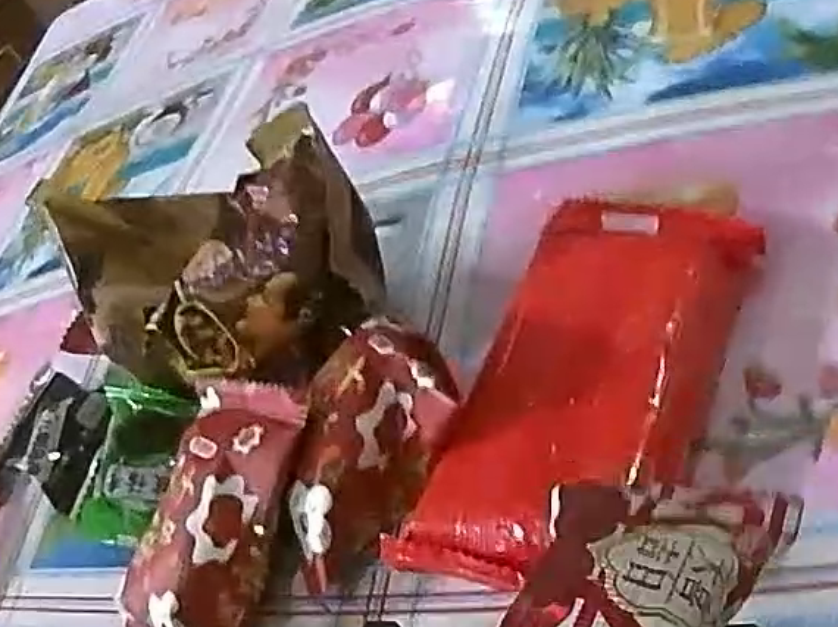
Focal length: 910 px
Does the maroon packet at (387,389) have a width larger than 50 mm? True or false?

False.

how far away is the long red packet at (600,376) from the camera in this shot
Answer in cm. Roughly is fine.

19 cm.

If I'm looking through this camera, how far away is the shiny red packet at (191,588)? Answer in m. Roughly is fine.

0.19 m.

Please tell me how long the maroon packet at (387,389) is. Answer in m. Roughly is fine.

0.06 m.

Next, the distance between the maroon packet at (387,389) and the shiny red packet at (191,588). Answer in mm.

62 mm.

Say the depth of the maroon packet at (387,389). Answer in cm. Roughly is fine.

20 cm.

